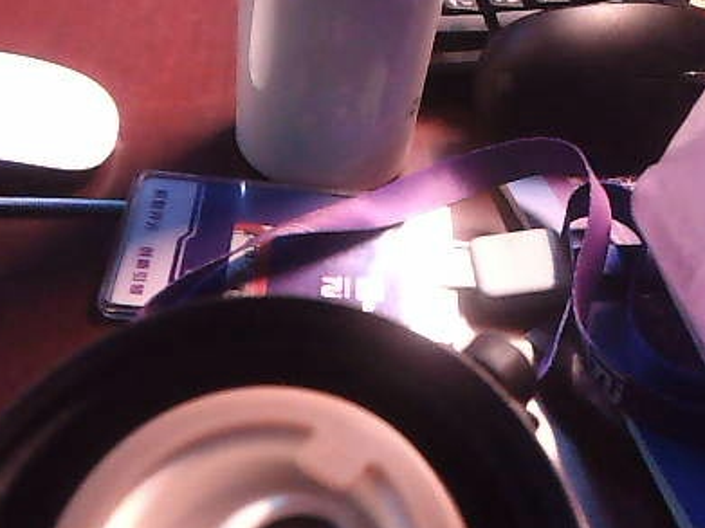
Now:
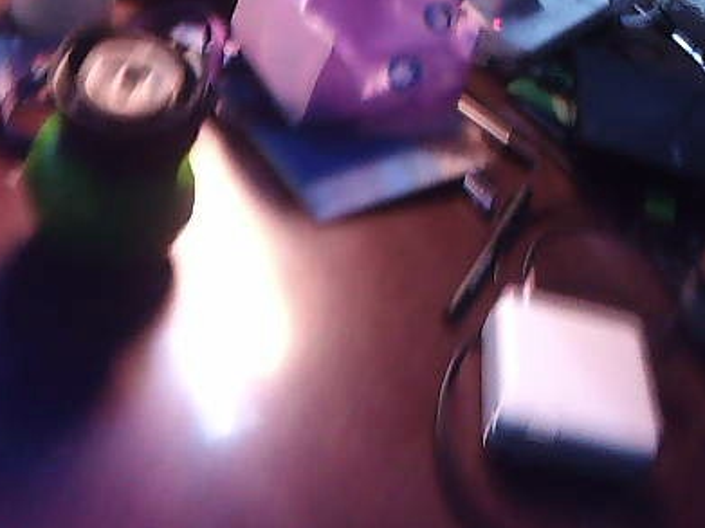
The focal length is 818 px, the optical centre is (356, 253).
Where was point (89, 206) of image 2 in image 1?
out of view
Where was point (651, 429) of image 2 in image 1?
out of view
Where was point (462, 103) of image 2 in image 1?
out of view
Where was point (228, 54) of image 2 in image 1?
[612, 251]
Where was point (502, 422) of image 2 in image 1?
out of view
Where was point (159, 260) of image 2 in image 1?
out of view
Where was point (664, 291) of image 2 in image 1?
out of view
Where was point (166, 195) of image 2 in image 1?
out of view
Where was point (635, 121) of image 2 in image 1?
out of view
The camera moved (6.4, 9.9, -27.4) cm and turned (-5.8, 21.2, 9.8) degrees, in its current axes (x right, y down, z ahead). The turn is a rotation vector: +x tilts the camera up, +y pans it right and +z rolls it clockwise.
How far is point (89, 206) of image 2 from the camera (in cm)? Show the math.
Same point in image 1: out of view, so can't triangulate
Estimated depth: about 36.0 cm
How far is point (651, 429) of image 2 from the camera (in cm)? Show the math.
Same point in image 1: out of view, so can't triangulate
Estimated depth: about 39.0 cm
